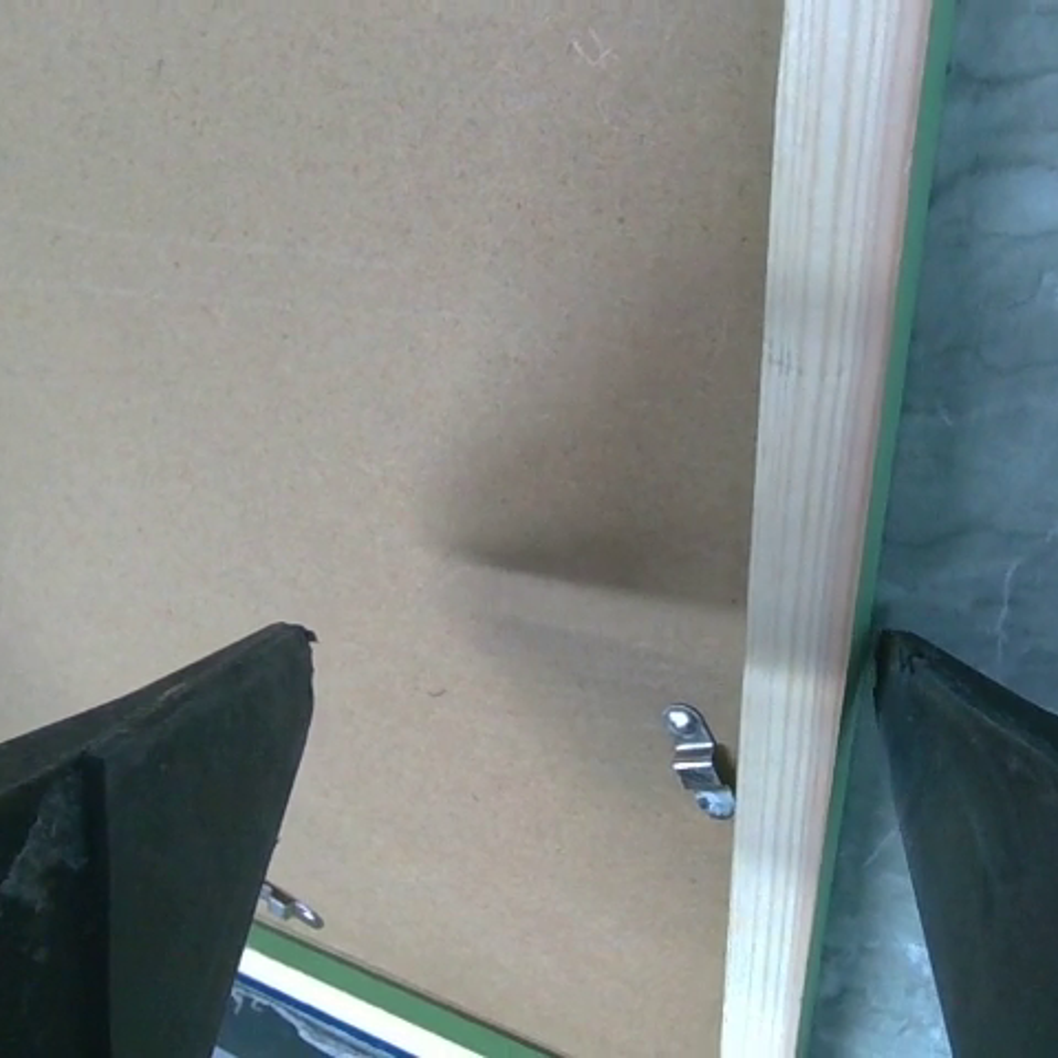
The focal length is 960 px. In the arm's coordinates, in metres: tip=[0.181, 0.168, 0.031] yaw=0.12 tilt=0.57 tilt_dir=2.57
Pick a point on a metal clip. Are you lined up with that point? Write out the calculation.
Metal clip: at (702, 770)
Where the gripper would land: (635, 591)
Offset right in the image ~ 0.014 m
Offset up in the image ~ -0.035 m
Image right, in the arm's axes = (cos(yaw), sin(yaw)) = (cos(0.12), sin(0.12)) = (0.993, 0.120)
Image up, in the arm's axes = (-sin(yaw), cos(yaw)) = (-0.120, 0.993)
Move = offset right * image right + offset up * image up = 0.014 * (0.993, 0.120) + (-0.035) * (-0.120, 0.993) = (0.018, -0.033) m
Target = tip + move = (0.181, 0.168) + (0.018, -0.033) = (0.199, 0.135) m
Distance to move = sqrt(0.018**2 + (-0.033)**2) = 0.038 m
Lined up (within 0.02 m)? 0.038 >= 0.02, so no
